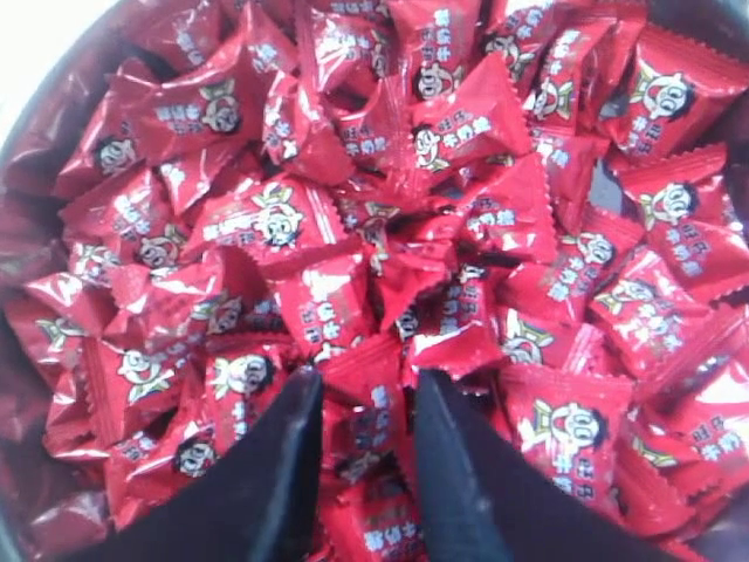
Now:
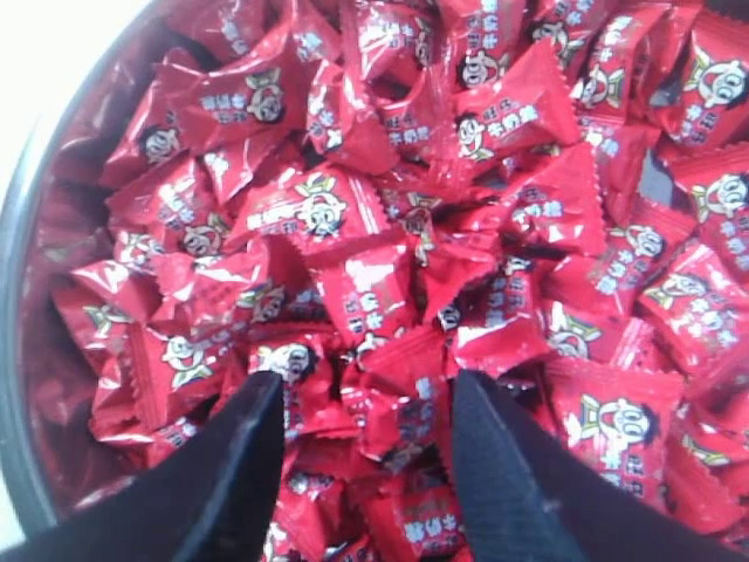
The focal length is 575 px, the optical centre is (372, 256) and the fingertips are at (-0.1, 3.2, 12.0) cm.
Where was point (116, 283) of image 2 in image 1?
[70, 296]
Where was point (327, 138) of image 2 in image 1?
[283, 149]
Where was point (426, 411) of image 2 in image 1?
[382, 420]
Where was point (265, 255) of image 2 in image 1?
[220, 267]
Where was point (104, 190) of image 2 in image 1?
[57, 201]
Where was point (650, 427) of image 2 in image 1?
[599, 431]
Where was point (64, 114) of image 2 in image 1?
[17, 122]
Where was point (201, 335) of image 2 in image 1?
[156, 348]
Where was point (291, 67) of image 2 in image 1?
[247, 78]
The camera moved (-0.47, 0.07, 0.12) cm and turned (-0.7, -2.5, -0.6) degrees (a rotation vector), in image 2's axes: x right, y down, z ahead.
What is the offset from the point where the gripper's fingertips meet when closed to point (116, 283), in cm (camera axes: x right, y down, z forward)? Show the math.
Same point in image 1: (70, 296)
Lens distortion: small, but the point shifts too little to triangulate reliably
Depth by eye ~ 16.4 cm
Right of the camera = (x - centre x) * depth / focal length = (116 - 372) * 16.4 / 575 = -7.3 cm
Down from the camera = (y - centre y) * depth / focal length = (283 - 256) * 16.4 / 575 = 0.8 cm
Offset = (right, down, depth) - fingertips = (-7.3, 0.8, 16.4) - (-0.1, 3.2, 12.0) = (-7.2, -2.4, 4.4) cm
Between the fingers? no
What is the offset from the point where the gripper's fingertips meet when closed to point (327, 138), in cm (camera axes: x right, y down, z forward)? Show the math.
Same point in image 1: (283, 149)
Lens distortion: small
Without the rotation = (283, 149) rotated by (0.7, 2.5, 0.6) degrees = (310, 142)
Shift in x = 310 - 327 = -17 px
Pixels from centre = 310 - 372 = -62 px
Depth = (focal length * move right - pixels from centre * move ahead) / shift = (575 * (-0.47) - (-62) * 0.12) / (-17) = (-270.25 - (-7.44)) / (-17) = -262.81 / (-17) = 15.5 cm
Right of the camera = (x - centre x) * depth / focal length = (327 - 372) * 15.5 / 575 = -1.2 cm
Down from the camera = (y - centre y) * depth / focal length = (138 - 256) * 15.5 / 575 = -3.2 cm
Offset = (right, down, depth) - fingertips = (-1.2, -3.2, 15.5) - (-0.1, 3.2, 12.0) = (-1.1, -6.4, 3.5) cm
Between the fingers? no
